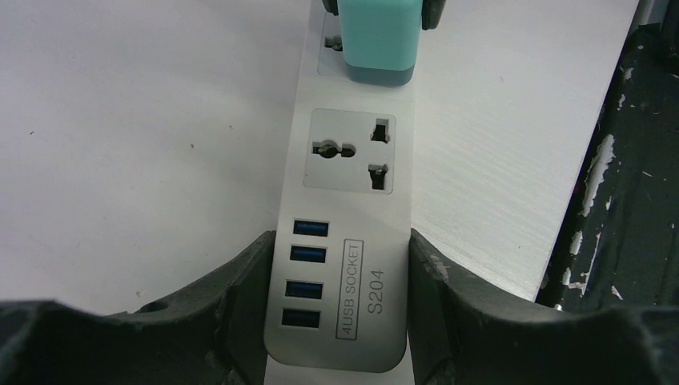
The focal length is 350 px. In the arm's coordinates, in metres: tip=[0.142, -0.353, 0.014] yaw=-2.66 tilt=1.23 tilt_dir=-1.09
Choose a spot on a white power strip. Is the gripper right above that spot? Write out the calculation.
White power strip: pixel (338, 286)
Going straight down, the gripper lands at: (340, 237)
Gap right in the picture ≈ -0.001 m
Gap up in the picture ≈ -0.023 m
Picture right, in the arm's axes = (cos(yaw), sin(yaw)) = (cos(-2.66), sin(-2.66)) = (-0.886, -0.463)
Picture up, in the arm's axes = (-sin(yaw), cos(yaw)) = (0.463, -0.886)
Move = gap right * picture right + gap up * picture up = -0.001 * (-0.886, -0.463) + (-0.023) * (0.463, -0.886) = (-0.010, 0.021) m
Goal = tip + move = (0.142, -0.353) + (-0.010, 0.021) = (0.132, -0.332) m
Distance to move = sqrt((-0.010)^2 + 0.021^2) = 0.023 m
Lined up (within 0.02 m)? 0.023 >= 0.02, so no
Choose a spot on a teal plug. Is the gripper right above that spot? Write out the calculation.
Teal plug: pixel (378, 22)
Going straight down, the gripper lands at: (340, 237)
Gap right in the picture ≈ 0.013 m
Gap up in the picture ≈ 0.057 m
Picture right, in the arm's axes = (cos(yaw), sin(yaw)) = (cos(-2.66), sin(-2.66)) = (-0.886, -0.463)
Picture up, in the arm's axes = (-sin(yaw), cos(yaw)) = (0.463, -0.886)
Move = gap right * picture right + gap up * picture up = 0.013 * (-0.886, -0.463) + 0.057 * (0.463, -0.886) = (0.015, -0.057) m
Goal = tip + move = (0.142, -0.353) + (0.015, -0.057) = (0.157, -0.410) m
Distance to move = sqrt(0.015^2 + (-0.057)^2) = 0.059 m
Lined up (within 0.02 m)? 0.059 >= 0.02, so no
